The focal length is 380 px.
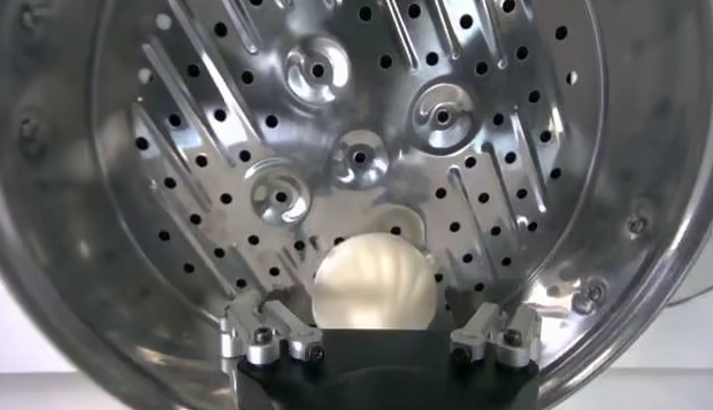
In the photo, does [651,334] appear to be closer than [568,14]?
No

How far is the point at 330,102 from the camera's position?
8.04 inches

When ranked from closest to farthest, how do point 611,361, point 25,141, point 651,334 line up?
point 25,141 < point 611,361 < point 651,334

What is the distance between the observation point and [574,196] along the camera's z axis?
23.0 centimetres

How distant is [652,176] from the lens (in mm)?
184

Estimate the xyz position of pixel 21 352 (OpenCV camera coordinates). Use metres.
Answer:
(-0.361, 0.159, 0.408)

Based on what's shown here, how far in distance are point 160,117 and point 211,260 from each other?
0.088 metres

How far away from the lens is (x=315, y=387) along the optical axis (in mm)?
133

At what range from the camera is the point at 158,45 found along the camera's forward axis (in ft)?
0.615

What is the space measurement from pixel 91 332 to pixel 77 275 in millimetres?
30

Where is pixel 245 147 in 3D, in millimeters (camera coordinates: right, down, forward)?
(-61, -32, 210)

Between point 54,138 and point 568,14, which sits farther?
point 568,14

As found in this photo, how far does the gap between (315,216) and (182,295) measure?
0.101 m

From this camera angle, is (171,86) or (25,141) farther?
(171,86)

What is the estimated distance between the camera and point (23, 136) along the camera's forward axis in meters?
0.155

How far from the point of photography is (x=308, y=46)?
0.193m

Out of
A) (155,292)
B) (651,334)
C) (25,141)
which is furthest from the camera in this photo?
(651,334)

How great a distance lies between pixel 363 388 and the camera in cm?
13.3

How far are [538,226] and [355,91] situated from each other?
0.458ft

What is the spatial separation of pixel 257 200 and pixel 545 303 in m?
0.182

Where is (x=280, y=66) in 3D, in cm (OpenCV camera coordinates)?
(-3.9, -7.1, 19.5)

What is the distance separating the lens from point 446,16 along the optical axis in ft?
0.633

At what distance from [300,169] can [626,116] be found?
0.177 m
